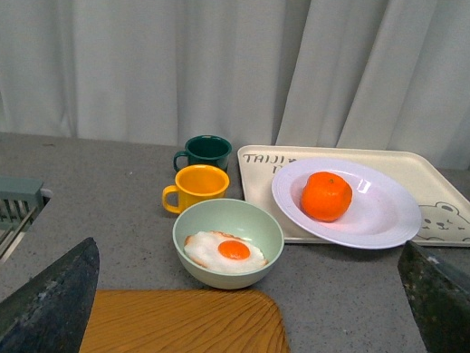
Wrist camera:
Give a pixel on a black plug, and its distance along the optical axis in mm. not in view
Does the wooden board at column 187, row 343 lie closer than 600mm to the tips of the claw? yes
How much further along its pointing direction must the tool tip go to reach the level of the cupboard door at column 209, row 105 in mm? not in the image
